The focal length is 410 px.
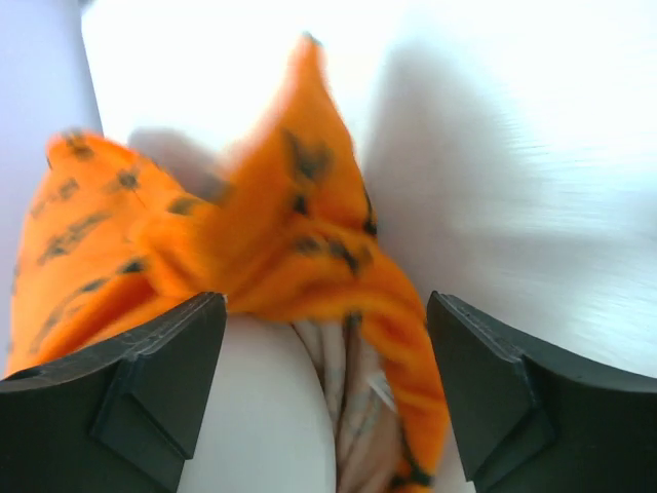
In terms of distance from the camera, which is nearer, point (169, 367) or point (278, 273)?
point (169, 367)

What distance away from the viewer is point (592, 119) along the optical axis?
0.176 metres

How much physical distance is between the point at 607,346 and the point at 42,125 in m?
0.834

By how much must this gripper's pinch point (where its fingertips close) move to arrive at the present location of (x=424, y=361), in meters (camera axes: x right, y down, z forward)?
(0.058, 0.046, 0.076)

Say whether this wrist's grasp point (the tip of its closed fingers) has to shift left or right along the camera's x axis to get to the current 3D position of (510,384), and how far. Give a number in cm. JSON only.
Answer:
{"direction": "right", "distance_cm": 4.2}

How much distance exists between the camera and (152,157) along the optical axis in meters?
0.572

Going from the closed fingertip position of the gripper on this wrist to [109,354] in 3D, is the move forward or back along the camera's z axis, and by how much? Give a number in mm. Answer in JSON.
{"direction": "back", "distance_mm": 63}

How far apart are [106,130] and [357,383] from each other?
2.247 ft

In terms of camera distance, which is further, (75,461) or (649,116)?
(649,116)

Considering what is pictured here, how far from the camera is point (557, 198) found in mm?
193

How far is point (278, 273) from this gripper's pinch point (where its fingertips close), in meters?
0.059

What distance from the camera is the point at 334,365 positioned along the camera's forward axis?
0.799 feet

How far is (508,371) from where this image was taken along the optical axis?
86mm

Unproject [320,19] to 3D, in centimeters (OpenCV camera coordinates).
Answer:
(-0.4, -15.8, 28.1)

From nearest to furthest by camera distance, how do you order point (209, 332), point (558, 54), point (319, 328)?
1. point (209, 332)
2. point (558, 54)
3. point (319, 328)

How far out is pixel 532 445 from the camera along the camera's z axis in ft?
0.252

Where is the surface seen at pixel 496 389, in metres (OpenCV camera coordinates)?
(0.039, 0.033, 0.093)

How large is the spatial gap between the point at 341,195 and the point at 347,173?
0.014 meters

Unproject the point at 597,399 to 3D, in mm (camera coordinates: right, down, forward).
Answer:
(40, 22, 58)

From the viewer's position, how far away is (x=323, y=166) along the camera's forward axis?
0.707ft

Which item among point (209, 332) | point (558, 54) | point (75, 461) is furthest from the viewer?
point (558, 54)

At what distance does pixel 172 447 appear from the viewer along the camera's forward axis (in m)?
0.104

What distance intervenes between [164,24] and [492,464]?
52.4 cm

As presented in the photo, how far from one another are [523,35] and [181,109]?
0.391 metres

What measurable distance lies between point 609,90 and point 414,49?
0.105 meters

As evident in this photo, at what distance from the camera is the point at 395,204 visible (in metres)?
0.267

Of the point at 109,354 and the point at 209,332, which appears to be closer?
the point at 109,354
